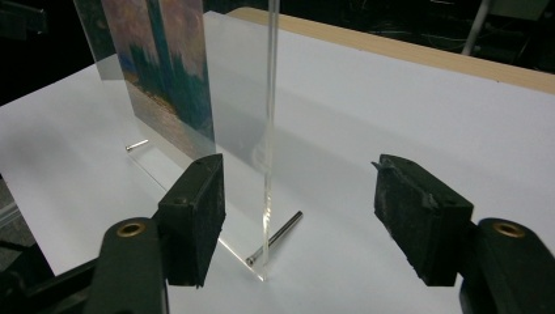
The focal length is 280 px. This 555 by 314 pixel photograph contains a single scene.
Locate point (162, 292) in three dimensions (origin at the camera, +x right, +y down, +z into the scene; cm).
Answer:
(-2.1, 2.5, 5.1)

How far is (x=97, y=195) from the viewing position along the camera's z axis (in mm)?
320

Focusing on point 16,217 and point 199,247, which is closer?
point 199,247

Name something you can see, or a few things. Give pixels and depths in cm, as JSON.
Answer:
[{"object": "pin", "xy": [278, 236], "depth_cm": 26.1}]

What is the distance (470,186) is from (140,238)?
310 millimetres

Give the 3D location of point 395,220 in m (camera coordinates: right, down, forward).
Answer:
(0.038, 0.020, 0.089)

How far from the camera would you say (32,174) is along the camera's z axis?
14.01 inches

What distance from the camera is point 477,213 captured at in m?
0.258

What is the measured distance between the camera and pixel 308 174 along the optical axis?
0.311m

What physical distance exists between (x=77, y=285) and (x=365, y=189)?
26.5cm

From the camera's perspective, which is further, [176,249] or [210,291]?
[210,291]

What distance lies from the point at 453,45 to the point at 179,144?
189.4 cm

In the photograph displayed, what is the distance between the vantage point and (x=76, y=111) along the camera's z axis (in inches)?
17.60

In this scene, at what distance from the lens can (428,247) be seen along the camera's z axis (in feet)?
0.238

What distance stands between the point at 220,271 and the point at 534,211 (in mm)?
285

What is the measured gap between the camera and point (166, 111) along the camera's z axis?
9.10 inches

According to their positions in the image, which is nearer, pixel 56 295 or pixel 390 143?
pixel 56 295

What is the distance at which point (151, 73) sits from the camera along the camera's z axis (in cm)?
22.4
